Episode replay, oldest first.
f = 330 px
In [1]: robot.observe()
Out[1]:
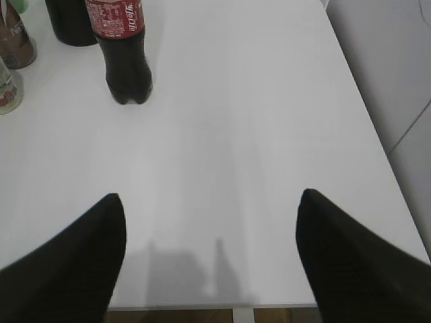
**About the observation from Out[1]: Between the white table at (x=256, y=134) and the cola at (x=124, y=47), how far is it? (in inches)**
7.7 inches

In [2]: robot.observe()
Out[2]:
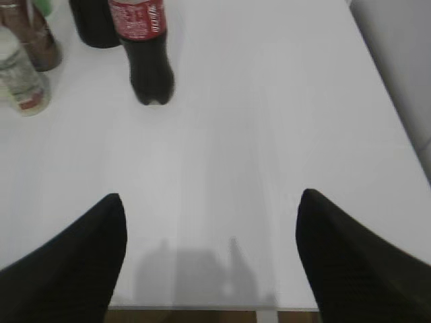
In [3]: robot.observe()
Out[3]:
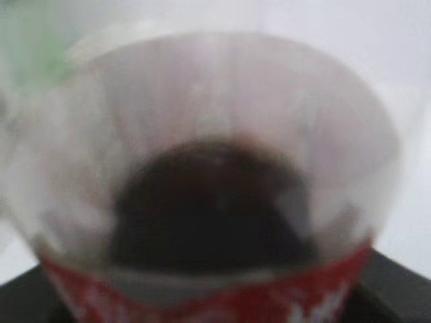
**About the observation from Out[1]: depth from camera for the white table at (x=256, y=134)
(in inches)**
17.5 inches

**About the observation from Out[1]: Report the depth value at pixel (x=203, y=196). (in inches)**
15.3 inches

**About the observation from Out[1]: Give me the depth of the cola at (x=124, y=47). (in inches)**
15.1 inches

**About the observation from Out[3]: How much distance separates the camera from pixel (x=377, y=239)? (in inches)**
8.2 inches

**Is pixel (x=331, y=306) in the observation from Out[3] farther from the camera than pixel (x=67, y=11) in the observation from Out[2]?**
Nope

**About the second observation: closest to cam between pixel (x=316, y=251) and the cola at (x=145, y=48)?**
Pixel (x=316, y=251)

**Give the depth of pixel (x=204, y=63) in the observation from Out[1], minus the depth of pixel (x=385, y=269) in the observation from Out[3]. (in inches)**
17.6 inches

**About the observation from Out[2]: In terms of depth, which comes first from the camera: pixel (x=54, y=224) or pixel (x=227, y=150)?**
Pixel (x=54, y=224)

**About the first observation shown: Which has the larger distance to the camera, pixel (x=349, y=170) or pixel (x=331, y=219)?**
Pixel (x=349, y=170)

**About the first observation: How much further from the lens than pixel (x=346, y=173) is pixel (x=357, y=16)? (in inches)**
5.2 inches

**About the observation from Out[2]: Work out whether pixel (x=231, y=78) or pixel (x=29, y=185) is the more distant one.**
Pixel (x=231, y=78)

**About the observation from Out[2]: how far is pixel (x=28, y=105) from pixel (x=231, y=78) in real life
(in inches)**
11.1 inches

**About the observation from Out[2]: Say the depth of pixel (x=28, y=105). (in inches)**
17.2 inches

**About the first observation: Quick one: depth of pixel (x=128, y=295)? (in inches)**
12.8 inches

